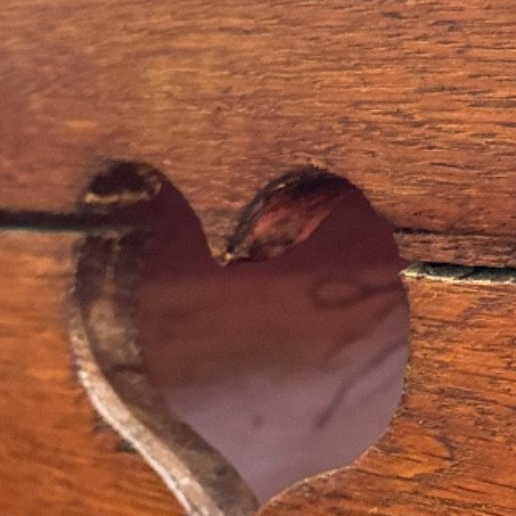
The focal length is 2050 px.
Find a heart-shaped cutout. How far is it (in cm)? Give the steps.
Position in the image: (238, 340)
Opposite edges: (150, 168), (300, 478)
Size in the image = √((300 - 150)² + (478 - 168)²) = 344 px
Real size ≈ 7.2 cm
Depth = focal length · real size / size in the image = 2050 · 7.2 / 344 = 42.9 cm
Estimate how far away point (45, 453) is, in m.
0.314
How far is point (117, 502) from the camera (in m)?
0.303
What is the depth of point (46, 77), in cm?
30.5
